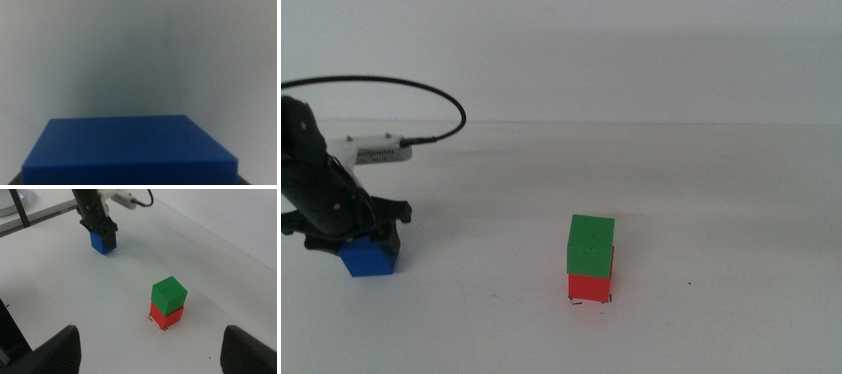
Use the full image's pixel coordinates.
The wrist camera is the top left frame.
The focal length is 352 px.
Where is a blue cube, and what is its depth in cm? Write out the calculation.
Location: (129, 177)
Edges: (22, 177), (237, 177)
Size in pixels = 237 - 22 = 215 px
Physical size: about 5.7 cm
Distance = focal length * physical size / size in pixels = 352 * 5.7 / 215 = 9.3 cm
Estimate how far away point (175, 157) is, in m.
0.10
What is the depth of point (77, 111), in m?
0.15
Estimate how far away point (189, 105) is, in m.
0.15
